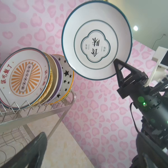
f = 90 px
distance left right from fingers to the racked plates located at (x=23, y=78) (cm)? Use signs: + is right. -22.6
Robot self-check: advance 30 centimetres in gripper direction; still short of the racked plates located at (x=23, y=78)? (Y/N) N.
